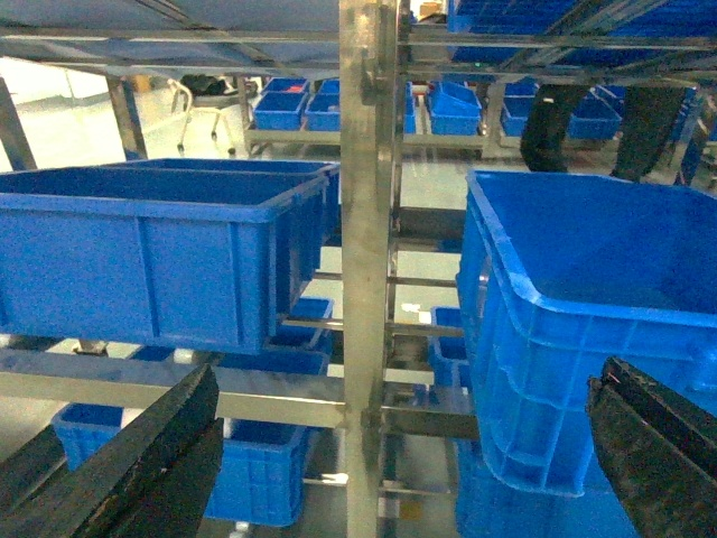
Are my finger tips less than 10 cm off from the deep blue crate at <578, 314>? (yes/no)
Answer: no
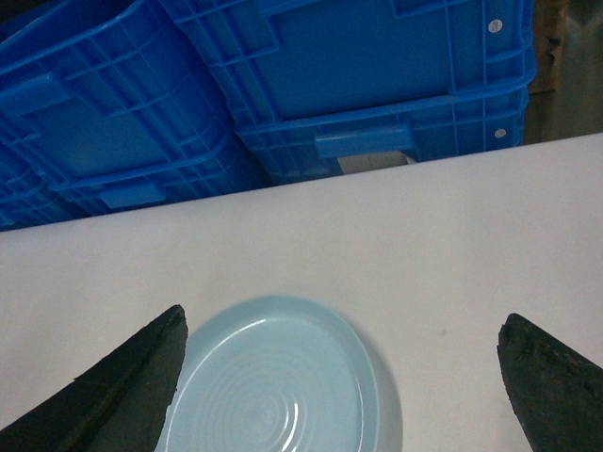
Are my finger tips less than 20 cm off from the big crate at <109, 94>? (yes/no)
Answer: no
